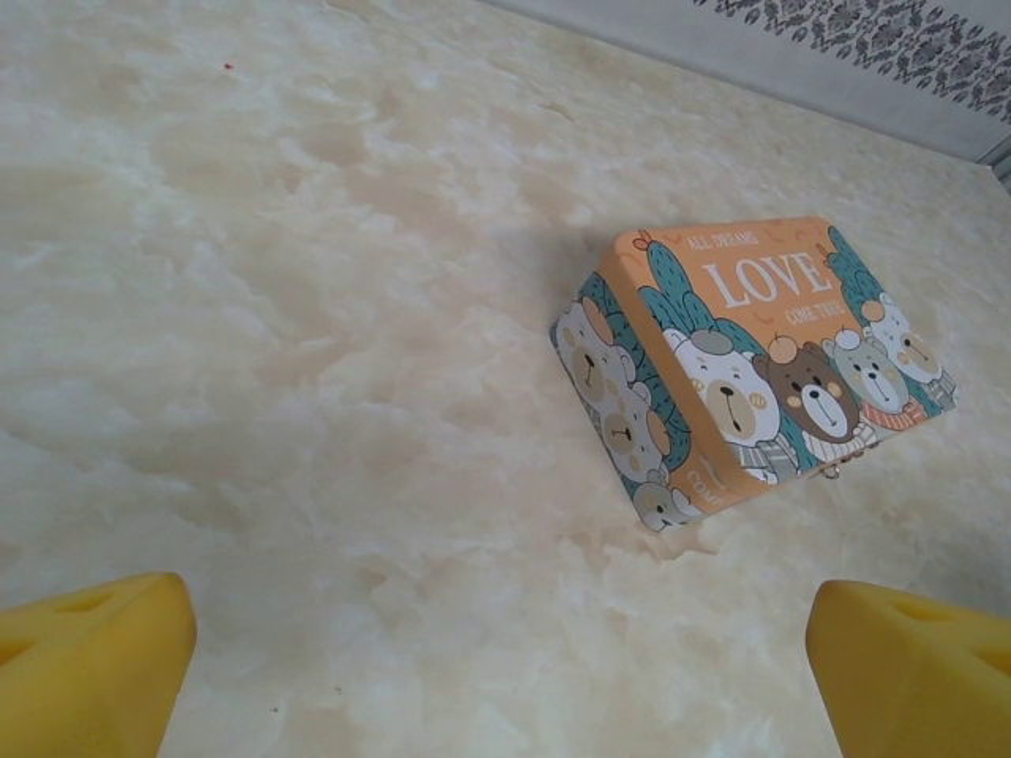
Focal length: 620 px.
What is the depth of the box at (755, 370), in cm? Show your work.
Actual span ≈ 12.8 cm
Opposite edges: (683, 228), (809, 474)
Apparent span = √((809 − 683)² + (474 − 228)²) = 276 px
Depth = focal length × actual span ÷ apparent span = 620 × 12.8 ÷ 276 = 28.8 cm
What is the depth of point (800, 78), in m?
0.63
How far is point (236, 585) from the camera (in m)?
0.22
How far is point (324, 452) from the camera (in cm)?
25.9
